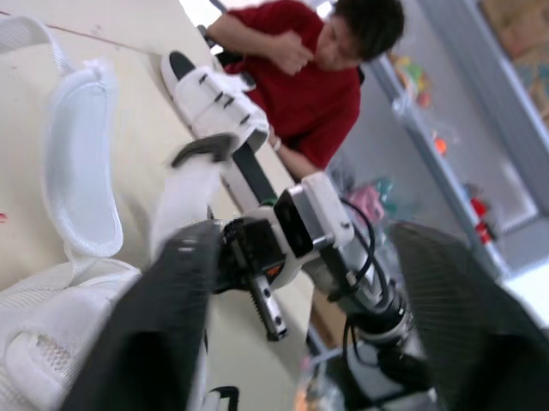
Question: What is the direct line distance between the point at (404, 360) and the red shirt at pixel (317, 95)? I need it in cm.
Answer: 83.5

Question: How far away from the viewer does the red shirt at pixel (317, 95) sit? I need it in cm.
Answer: 101.8

Question: Which is nearer to us in this shot, the point at (404, 360) or the point at (100, 213)?
Answer: point at (100, 213)

